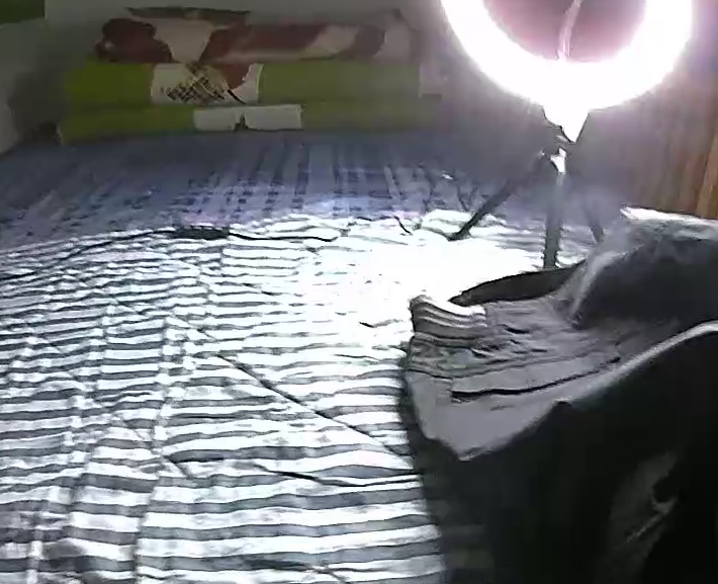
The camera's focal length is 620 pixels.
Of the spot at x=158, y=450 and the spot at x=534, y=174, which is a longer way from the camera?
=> spot at x=534, y=174
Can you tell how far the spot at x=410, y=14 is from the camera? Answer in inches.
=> 65.9
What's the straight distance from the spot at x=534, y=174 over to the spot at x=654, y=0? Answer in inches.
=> 9.9
